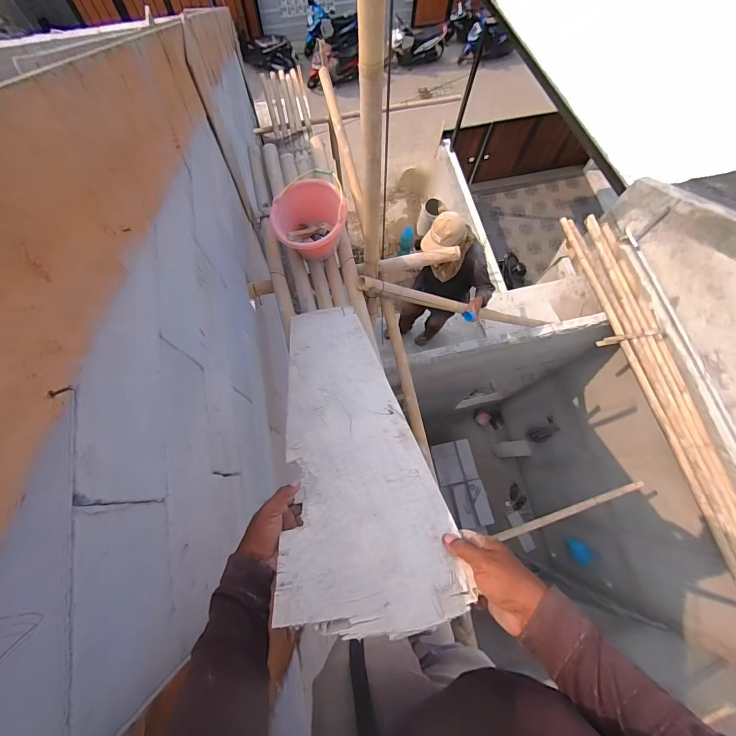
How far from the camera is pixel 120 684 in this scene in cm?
39.3

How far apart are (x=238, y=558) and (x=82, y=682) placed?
17.4 centimetres

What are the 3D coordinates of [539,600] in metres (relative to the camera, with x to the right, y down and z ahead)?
(0.178, 0.242, 0.375)

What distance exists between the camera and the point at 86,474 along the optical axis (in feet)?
1.332

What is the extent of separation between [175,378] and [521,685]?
2.238 ft

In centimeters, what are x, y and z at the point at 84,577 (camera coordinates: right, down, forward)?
(-29.5, 21.8, 37.4)

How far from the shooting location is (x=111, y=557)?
0.420m

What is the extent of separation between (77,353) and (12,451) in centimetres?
14.0

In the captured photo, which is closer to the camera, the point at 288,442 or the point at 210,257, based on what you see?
the point at 288,442

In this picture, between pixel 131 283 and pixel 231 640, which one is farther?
pixel 131 283

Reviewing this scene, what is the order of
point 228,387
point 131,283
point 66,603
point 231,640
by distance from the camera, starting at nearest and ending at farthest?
1. point 66,603
2. point 231,640
3. point 131,283
4. point 228,387

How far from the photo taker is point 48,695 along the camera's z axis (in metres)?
0.306

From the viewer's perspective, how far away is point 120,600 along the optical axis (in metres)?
0.422

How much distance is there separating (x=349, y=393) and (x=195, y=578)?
0.448 meters

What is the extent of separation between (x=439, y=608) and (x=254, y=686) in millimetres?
209

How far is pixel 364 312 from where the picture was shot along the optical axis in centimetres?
140.4

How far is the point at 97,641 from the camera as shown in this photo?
373 millimetres

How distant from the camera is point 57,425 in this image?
0.369 meters

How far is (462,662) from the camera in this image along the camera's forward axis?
72.8cm

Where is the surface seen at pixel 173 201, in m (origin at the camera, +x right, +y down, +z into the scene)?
(-0.443, -0.378, 0.816)

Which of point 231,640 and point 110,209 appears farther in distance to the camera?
point 110,209

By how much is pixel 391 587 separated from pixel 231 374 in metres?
0.766

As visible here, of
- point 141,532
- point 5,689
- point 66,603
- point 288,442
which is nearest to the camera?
point 5,689
